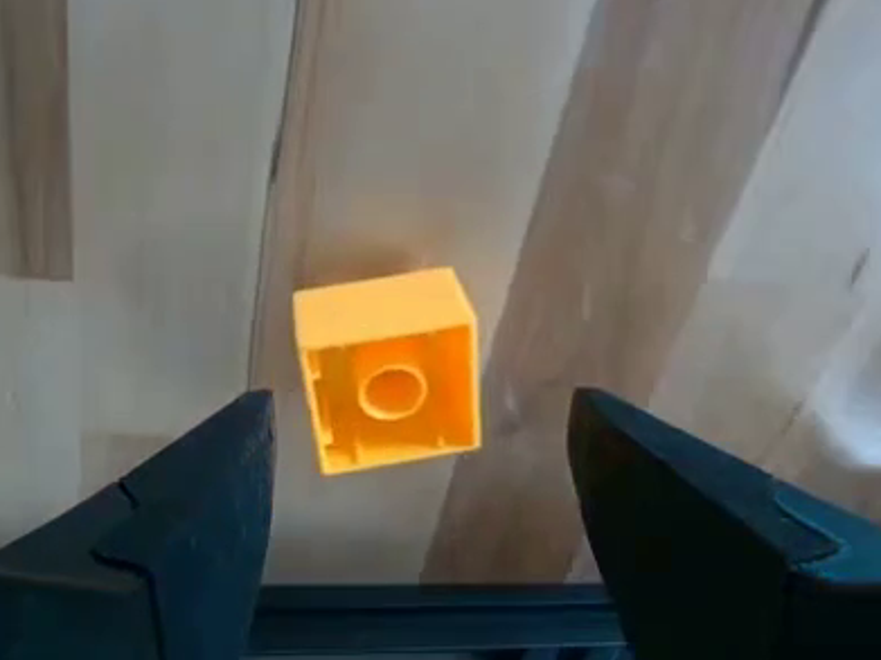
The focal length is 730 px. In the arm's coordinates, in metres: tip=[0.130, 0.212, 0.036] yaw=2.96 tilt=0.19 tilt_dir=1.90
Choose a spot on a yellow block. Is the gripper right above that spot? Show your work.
Yellow block: at (388, 372)
Where the gripper would land: (404, 319)
Error right in the picture: about -0.003 m
Error up in the picture: about -0.012 m
Picture right, in the arm's axes = (cos(yaw), sin(yaw)) = (cos(2.96), sin(2.96)) = (-0.984, 0.181)
Picture up, in the arm's axes = (-sin(yaw), cos(yaw)) = (-0.181, -0.984)
Move = error right * picture right + error up * picture up = -0.003 * (-0.984, 0.181) + (-0.012) * (-0.181, -0.984) = (0.005, 0.011) m
Goal = tip + move = (0.130, 0.212) + (0.005, 0.011) = (0.135, 0.223) m
Length of the move = sqrt(0.005^2 + 0.011^2) = 0.012 m
Lined up (within 0.02 m)? 0.012 < 0.02, so yes
